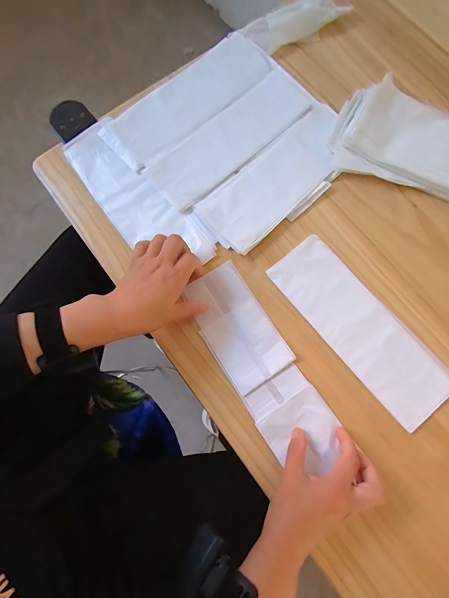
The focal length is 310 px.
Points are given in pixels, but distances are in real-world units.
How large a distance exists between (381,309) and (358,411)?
0.421 ft

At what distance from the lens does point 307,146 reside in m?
0.436

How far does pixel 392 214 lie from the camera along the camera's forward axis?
0.423 metres

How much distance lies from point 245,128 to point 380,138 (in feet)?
0.600

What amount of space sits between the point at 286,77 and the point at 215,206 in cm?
23.7

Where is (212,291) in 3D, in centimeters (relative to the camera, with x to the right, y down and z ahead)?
(-1.6, -1.0, 39.8)

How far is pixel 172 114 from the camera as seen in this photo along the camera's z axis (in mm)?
445

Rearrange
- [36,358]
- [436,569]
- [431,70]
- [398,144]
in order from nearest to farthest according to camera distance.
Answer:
[36,358]
[436,569]
[398,144]
[431,70]

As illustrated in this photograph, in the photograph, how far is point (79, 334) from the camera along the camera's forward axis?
0.959 feet

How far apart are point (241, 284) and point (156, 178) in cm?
19.4

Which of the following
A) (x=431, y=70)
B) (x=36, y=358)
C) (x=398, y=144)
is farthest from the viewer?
(x=431, y=70)

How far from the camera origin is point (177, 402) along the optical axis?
872 mm

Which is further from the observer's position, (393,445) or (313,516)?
(393,445)

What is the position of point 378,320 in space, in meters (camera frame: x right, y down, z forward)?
(0.193, 0.027, 0.383)

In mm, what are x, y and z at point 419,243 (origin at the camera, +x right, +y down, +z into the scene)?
(263, -75, 414)

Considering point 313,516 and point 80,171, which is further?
point 80,171

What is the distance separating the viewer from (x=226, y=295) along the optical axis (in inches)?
15.58

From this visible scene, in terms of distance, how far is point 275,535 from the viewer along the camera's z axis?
28.3 cm

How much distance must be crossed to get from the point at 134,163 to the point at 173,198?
0.077m

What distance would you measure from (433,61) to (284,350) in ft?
1.667

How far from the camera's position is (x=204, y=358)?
1.263ft

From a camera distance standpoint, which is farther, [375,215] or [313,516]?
[375,215]

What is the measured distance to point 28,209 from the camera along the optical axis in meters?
1.033
